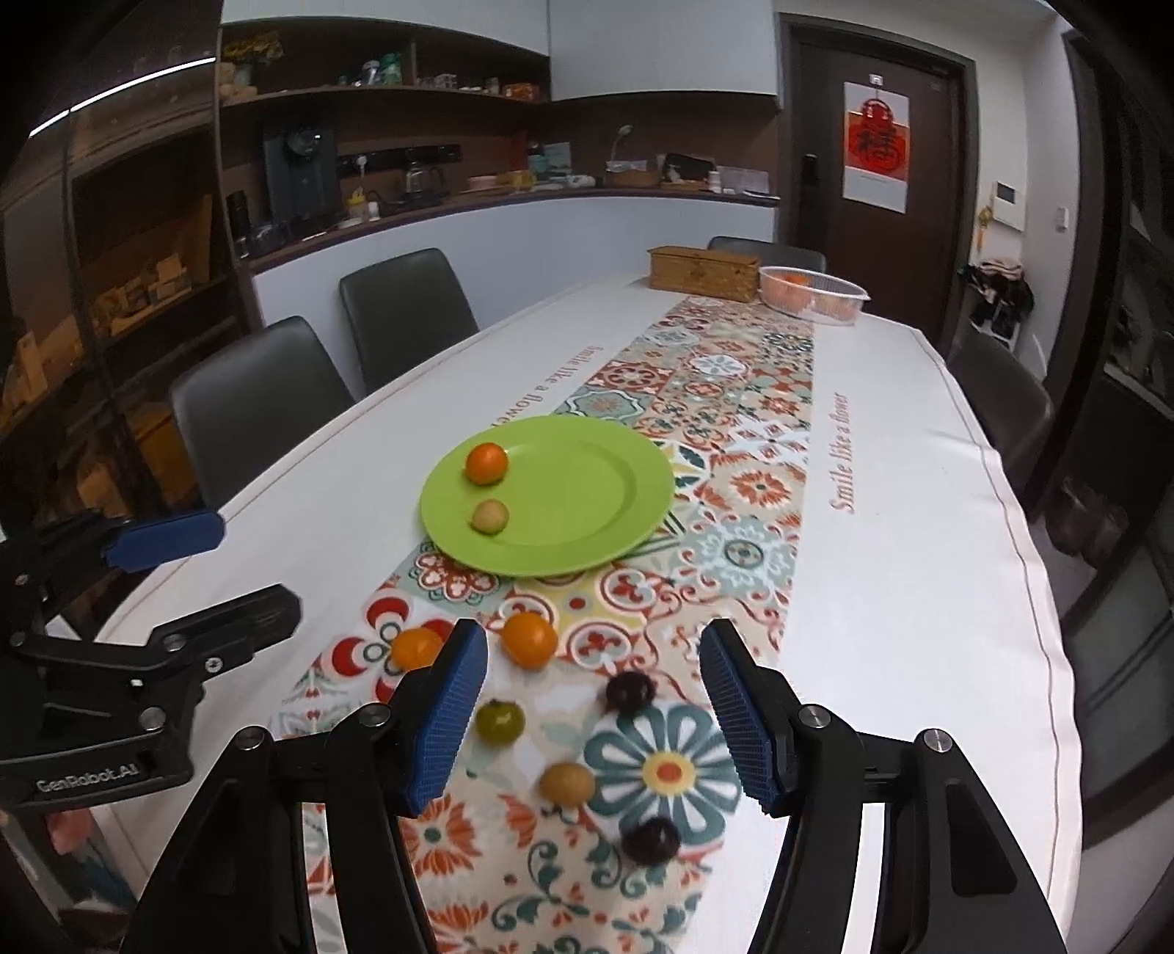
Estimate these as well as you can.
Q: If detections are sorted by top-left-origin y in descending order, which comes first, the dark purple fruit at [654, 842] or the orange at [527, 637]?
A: the dark purple fruit
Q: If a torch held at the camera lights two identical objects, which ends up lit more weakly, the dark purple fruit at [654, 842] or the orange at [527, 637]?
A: the orange
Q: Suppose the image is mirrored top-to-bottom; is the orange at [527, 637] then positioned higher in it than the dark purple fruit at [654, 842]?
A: no
